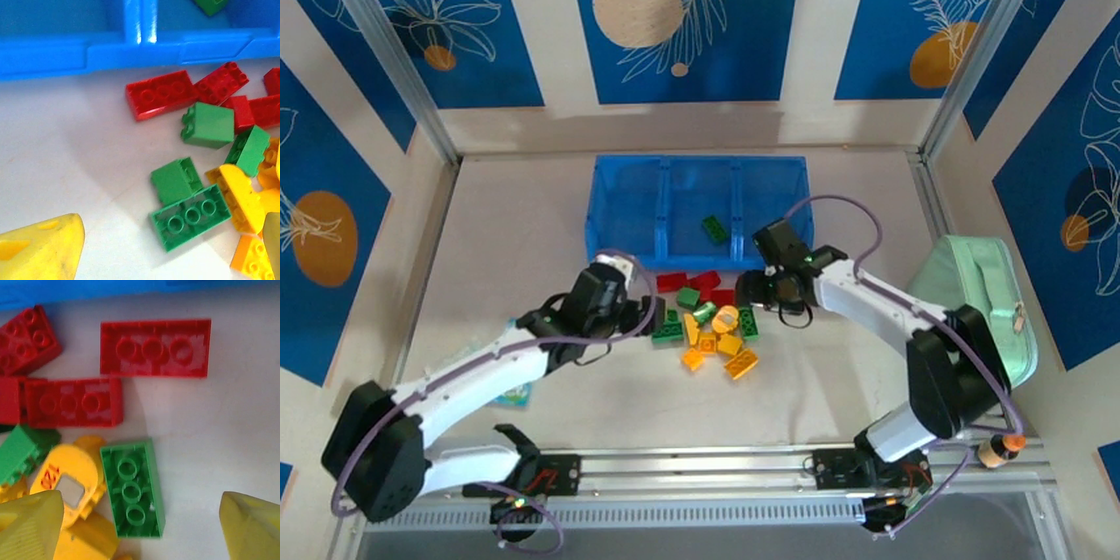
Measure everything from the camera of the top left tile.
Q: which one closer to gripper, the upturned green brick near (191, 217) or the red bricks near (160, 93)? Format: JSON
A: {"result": "upturned green brick"}
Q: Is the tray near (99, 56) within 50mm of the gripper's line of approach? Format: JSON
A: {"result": false}
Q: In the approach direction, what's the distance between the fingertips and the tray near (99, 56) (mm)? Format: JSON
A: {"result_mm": 126}
